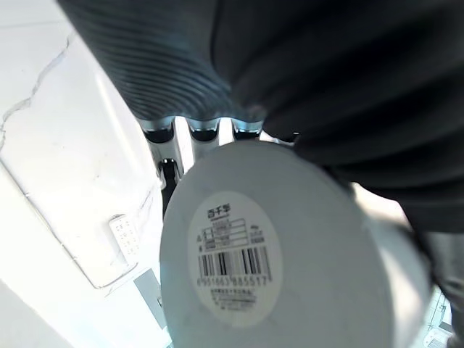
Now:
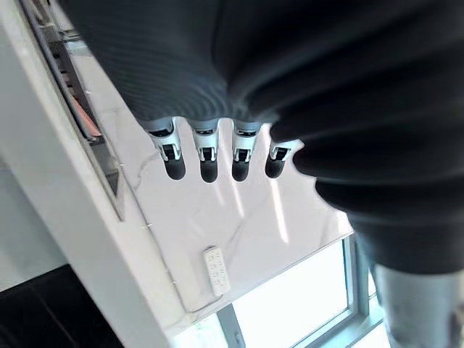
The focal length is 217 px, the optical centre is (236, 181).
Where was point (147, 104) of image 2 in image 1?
on the gripper
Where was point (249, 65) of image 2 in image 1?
on the gripper
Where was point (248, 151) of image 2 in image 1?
moved
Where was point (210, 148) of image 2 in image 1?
moved
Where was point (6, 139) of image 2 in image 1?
out of view
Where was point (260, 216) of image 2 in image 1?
hidden
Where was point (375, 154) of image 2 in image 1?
on the gripper
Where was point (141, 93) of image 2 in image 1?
on the gripper
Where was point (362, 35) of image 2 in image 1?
on the gripper
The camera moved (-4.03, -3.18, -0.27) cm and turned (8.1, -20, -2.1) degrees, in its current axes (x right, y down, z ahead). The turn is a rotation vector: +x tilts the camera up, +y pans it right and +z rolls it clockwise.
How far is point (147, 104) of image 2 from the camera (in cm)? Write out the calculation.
In image 1: it moves with the camera, so can't triangulate
Estimated depth ≈ 8.3 cm
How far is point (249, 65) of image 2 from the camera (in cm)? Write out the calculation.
In image 1: it moves with the camera, so can't triangulate
Estimated depth ≈ 5.6 cm
